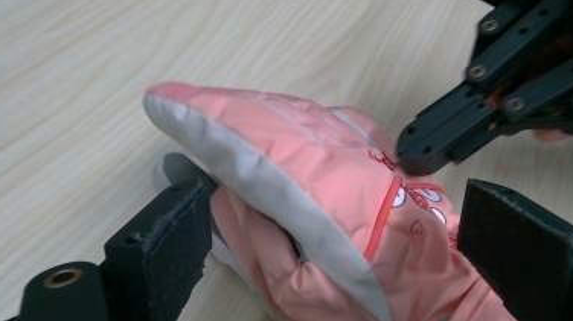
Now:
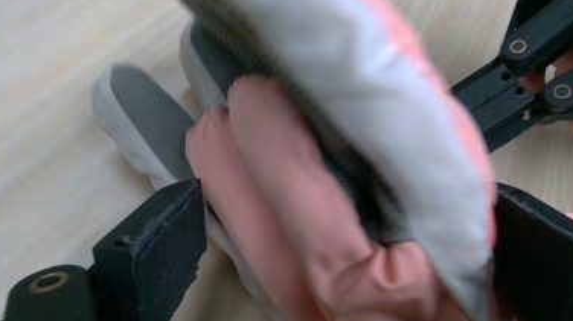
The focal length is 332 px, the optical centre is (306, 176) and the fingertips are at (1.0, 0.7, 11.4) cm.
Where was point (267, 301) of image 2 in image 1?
[261, 301]
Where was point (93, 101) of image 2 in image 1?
[153, 179]
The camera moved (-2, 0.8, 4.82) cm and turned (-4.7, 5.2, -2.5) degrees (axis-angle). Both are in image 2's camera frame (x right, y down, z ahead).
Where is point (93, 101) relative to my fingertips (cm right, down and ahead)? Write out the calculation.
Same point in image 1: (153, 179)
Lens distortion: small
With the camera's turn undone = (153, 179) rotated by (4.7, -5.2, 2.5) degrees = (115, 143)
Parallax in y = 143 − 101 = 42 px
Pixels from centre = 143 − 176 = -33 px
Depth = (focal length × move down − pixels from centre × move ahead) ÷ parallax = (332 × 0.8 − (-33) × 4.82) ÷ 42 = (265.6 − (-159.06)) ÷ 42 = 424.66 ÷ 42 = 10.1 cm
Right of the camera = (x − centre x) × depth ÷ focal length = (93 − 306) × 10.1 ÷ 332 = -6.5 cm
Down from the camera = (y − centre y) × depth ÷ focal length = (101 − 176) × 10.1 ÷ 332 = -2.3 cm
Offset = (right, down, depth) − fingertips = (-6.5, -2.3, 10.1) − (1.0, 0.7, 11.4) = (-7.5, -3.0, -1.3) cm
Between the fingers? no
